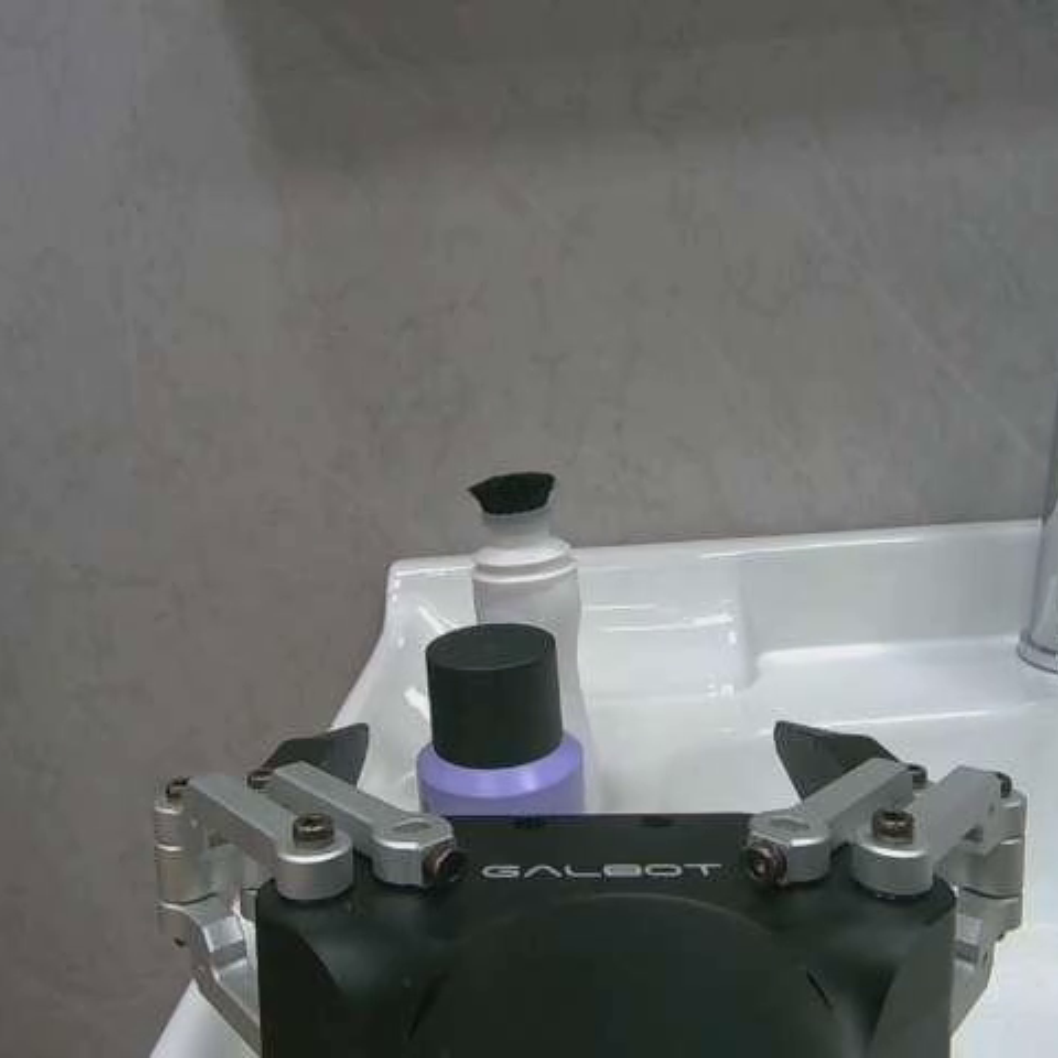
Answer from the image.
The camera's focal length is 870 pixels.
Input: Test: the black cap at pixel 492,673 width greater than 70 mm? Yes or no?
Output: no
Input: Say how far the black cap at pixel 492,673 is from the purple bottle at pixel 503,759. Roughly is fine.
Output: 22 mm
